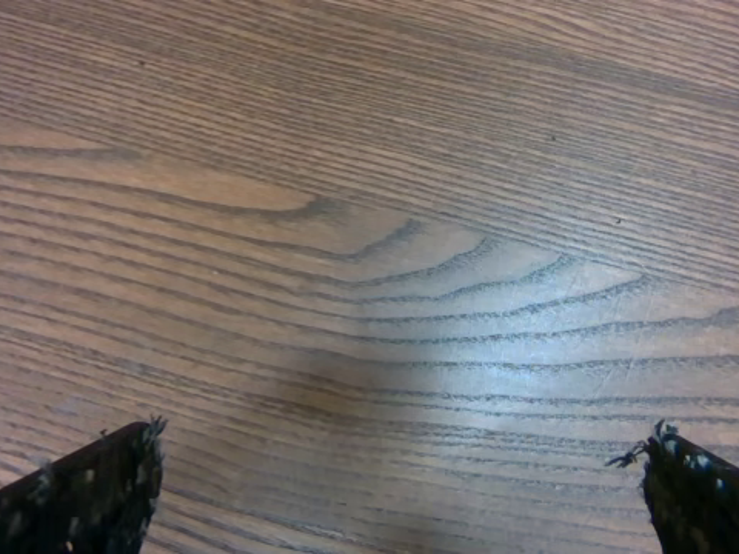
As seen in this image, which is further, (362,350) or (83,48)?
(83,48)

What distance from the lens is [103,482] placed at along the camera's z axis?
81 mm

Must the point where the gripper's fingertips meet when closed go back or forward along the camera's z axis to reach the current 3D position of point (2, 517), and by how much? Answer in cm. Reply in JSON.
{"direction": "back", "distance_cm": 3.1}

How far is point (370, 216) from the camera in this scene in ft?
0.663

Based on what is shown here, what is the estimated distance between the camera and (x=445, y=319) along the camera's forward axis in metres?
0.190

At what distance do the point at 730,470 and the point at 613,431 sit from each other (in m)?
0.114

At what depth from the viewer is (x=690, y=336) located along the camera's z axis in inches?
7.14

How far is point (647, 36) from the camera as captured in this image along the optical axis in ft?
0.693

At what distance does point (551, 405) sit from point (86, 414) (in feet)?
0.567

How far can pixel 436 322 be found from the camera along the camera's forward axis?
0.191 meters

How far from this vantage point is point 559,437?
0.178 meters

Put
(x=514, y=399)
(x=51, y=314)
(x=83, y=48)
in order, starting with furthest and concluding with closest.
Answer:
(x=83, y=48)
(x=51, y=314)
(x=514, y=399)

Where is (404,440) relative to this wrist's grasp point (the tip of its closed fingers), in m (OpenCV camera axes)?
(0.006, 0.026, 0.087)

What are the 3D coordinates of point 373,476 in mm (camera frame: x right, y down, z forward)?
(2, 72, 180)

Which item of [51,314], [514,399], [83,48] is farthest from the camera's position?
[83,48]

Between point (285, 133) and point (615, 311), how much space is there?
0.497 ft

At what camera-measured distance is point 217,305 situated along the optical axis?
0.652 ft

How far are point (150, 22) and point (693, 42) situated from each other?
242mm

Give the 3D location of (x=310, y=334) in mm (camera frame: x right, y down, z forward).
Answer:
(-22, 22, 193)

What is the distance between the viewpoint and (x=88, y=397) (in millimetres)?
195

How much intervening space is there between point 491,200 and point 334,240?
6.5cm

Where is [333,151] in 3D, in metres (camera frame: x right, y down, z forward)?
(-0.015, -0.052, 0.210)

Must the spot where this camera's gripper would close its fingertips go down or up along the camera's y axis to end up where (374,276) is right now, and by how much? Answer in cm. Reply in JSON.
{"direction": "up", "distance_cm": 3.4}

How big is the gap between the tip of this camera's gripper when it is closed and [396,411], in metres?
0.091

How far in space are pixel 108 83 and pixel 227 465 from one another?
0.553 feet

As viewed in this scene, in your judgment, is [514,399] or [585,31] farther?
[585,31]

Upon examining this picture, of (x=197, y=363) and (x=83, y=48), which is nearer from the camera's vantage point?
(x=197, y=363)
